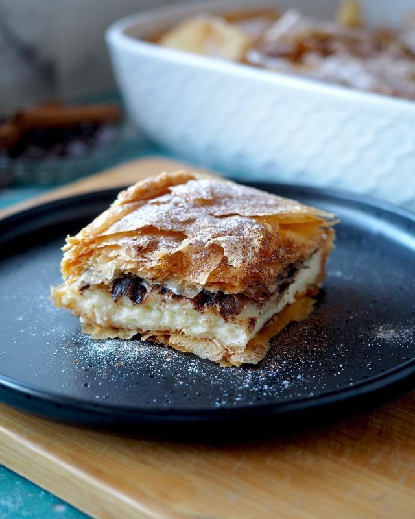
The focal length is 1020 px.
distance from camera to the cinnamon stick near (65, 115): 68 cm
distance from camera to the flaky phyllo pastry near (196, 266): 40 cm
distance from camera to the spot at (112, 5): 83 cm
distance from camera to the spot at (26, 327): 42 cm
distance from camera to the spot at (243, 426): 35 cm
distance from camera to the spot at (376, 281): 46 cm
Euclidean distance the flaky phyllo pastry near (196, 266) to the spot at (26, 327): 8 cm
